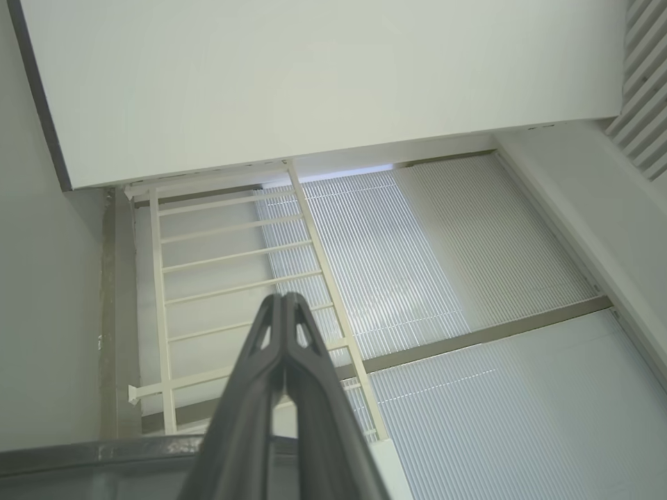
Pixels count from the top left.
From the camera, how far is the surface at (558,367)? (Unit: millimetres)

1344 mm.

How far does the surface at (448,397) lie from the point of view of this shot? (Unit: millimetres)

1249 mm.

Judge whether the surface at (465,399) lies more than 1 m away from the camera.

Yes.

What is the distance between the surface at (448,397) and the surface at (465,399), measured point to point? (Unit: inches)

2.3 in.

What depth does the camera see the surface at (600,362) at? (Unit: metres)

1.371 m.

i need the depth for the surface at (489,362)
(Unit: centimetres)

131.9 cm.

